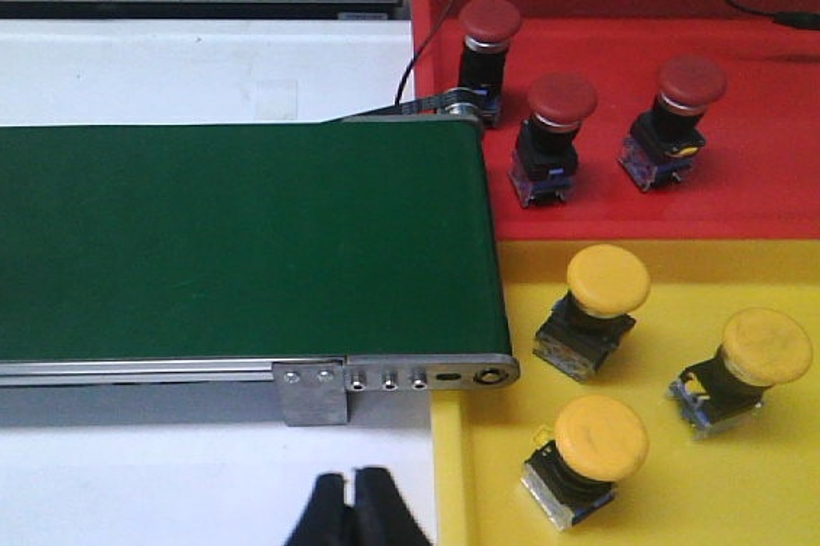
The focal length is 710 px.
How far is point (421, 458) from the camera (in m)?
0.38
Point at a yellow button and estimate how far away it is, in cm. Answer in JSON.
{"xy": [603, 439], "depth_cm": 29.7}
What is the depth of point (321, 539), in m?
0.09
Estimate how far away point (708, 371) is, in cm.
35.1
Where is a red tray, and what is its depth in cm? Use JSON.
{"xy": [753, 182], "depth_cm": 46.3}
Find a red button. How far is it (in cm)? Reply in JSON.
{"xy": [502, 25], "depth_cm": 43.1}
